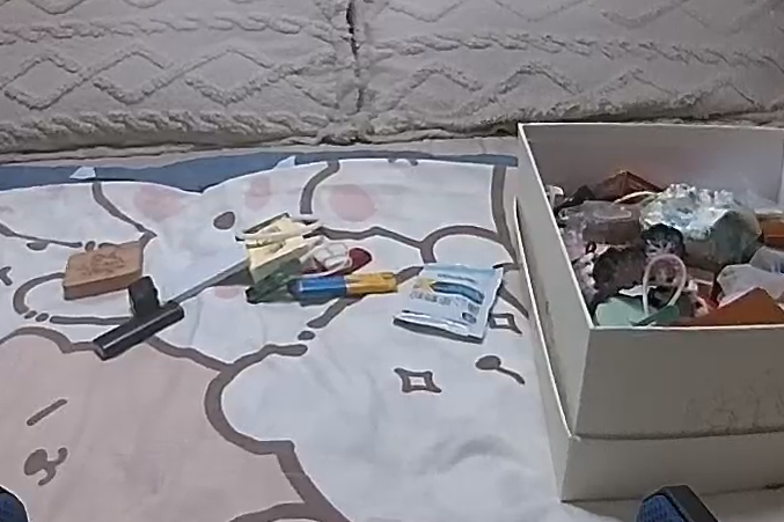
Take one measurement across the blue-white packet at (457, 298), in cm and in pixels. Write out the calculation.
Real span ≈ 6.6 cm
Edges: (408, 286), (490, 306)
Apparent span = √((490 − 408)² + (306 − 286)²) = 84 px
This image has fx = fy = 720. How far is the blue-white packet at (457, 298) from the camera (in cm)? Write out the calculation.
Depth = focal length × real span / apparent span = 720 × 6.6 / 84 = 56.6 cm
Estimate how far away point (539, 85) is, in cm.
88.1
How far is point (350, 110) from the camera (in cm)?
93.6
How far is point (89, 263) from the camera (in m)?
0.652
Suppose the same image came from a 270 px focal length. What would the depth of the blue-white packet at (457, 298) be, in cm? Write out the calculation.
Depth = focal length × real span / apparent span = 270 × 6.6 / 84 = 21.2 cm
